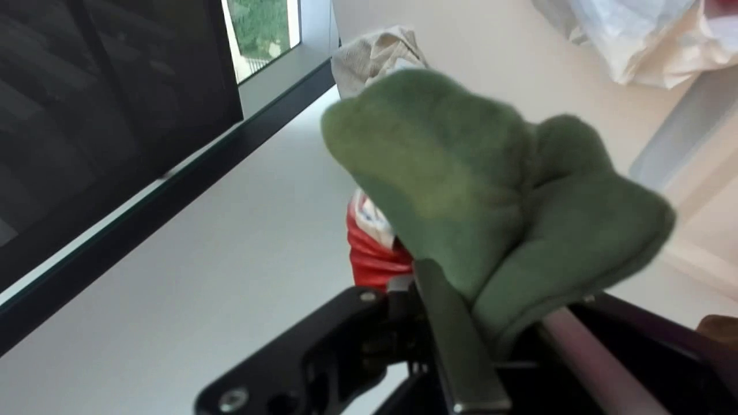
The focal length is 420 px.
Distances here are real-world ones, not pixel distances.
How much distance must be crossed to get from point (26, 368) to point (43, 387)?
7.2 centimetres

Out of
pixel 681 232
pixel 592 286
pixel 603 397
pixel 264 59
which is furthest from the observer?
pixel 264 59

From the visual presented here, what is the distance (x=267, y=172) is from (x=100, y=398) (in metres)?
0.807

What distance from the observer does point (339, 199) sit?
4.765 feet

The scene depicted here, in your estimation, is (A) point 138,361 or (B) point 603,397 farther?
(A) point 138,361

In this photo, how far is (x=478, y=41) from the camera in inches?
24.11

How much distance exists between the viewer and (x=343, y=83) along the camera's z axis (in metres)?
0.869

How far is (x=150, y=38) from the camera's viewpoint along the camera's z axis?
1.163 m

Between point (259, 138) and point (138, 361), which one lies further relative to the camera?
point (259, 138)

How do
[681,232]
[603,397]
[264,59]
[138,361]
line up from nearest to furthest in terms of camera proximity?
[603,397], [681,232], [138,361], [264,59]

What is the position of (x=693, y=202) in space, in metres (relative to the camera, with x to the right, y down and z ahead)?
(0.329, -0.008, 0.433)

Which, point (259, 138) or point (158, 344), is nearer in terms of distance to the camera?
point (158, 344)

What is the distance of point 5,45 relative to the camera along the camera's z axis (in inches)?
36.69

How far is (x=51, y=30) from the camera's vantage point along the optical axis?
3.211ft

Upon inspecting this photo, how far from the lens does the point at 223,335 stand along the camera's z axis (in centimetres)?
115.6

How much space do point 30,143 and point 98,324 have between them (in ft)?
1.654

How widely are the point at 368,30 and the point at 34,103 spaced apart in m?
0.881

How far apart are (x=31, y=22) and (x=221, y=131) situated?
68.1cm

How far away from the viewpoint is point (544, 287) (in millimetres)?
97

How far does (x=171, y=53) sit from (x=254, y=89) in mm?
540

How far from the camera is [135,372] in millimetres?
1081

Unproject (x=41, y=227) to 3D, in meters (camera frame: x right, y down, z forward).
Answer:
(-0.950, 0.051, 1.220)

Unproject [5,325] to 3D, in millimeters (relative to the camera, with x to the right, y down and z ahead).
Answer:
(-952, 303, 1103)
